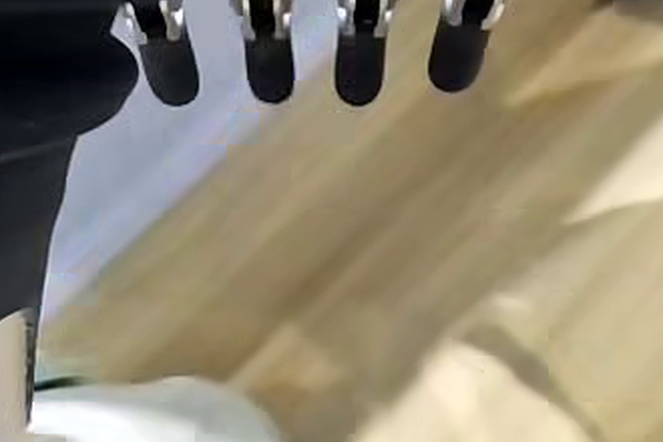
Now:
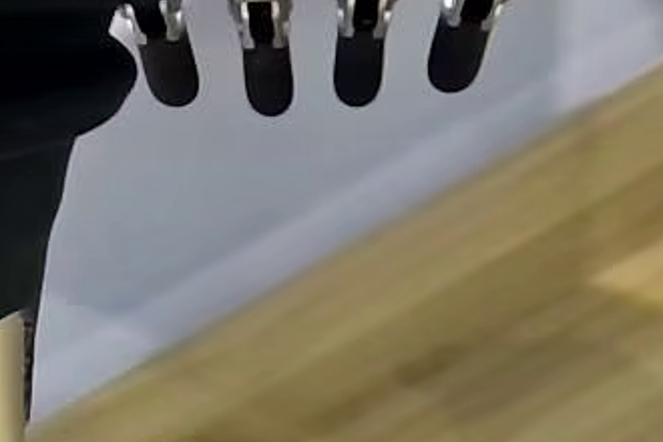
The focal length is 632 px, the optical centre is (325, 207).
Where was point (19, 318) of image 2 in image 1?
on the gripper
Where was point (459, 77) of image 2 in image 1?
on the gripper
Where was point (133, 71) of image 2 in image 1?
on the gripper
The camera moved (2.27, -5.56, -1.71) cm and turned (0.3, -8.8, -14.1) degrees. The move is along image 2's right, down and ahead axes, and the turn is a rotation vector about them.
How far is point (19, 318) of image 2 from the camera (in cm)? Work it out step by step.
In image 1: it moves with the camera, so can't triangulate
Depth ≈ 7.5 cm
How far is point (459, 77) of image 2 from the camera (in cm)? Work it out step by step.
In image 1: it moves with the camera, so can't triangulate
Depth ≈ 18.0 cm
